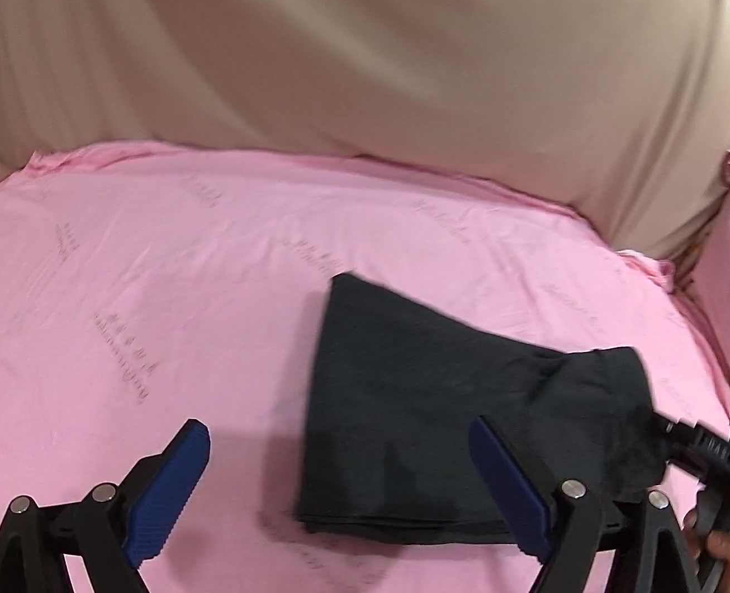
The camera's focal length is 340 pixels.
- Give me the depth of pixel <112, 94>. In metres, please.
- roughly 0.369 metres
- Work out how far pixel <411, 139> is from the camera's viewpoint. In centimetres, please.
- roughly 46.0 centimetres
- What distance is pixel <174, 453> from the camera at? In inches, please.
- roughly 3.2 inches
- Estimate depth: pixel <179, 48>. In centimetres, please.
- roughly 33.0 centimetres
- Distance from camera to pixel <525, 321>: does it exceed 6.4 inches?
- yes
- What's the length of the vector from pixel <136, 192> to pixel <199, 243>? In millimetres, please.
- roughly 184 millimetres
